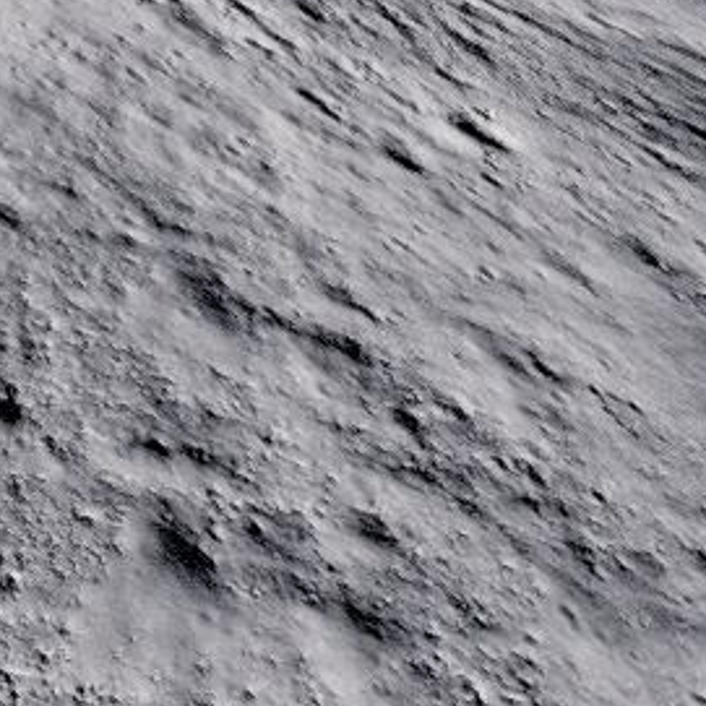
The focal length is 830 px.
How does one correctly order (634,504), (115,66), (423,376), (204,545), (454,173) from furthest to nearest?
(454,173) → (115,66) → (423,376) → (634,504) → (204,545)

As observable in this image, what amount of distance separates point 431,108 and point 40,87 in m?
8.18

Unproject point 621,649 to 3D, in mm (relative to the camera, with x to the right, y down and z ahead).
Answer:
(2742, 3034, 7918)

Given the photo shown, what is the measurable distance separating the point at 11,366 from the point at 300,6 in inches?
588

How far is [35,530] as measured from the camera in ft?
23.7

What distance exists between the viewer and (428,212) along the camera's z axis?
47.9ft

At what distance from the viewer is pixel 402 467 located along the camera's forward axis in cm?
925

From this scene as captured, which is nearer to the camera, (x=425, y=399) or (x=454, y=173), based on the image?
(x=425, y=399)

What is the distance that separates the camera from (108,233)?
1103 centimetres

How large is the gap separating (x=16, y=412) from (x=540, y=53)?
824 inches

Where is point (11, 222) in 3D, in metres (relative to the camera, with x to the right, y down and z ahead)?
(-3.89, -1.40, 10.54)

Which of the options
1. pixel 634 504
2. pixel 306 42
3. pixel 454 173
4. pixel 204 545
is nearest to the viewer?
pixel 204 545

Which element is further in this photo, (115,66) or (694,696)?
(115,66)

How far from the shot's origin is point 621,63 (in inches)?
1058

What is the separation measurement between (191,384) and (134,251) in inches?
94.8

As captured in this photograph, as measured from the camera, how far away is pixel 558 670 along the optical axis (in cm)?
752

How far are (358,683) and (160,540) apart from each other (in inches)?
85.9

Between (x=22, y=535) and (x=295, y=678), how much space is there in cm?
258

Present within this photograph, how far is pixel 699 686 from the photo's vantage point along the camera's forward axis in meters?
7.78

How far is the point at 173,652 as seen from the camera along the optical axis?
21.9 ft

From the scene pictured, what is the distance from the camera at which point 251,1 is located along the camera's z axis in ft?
65.8

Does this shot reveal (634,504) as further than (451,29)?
No

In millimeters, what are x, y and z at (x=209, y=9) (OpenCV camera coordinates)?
(-2763, -6777, 18670)
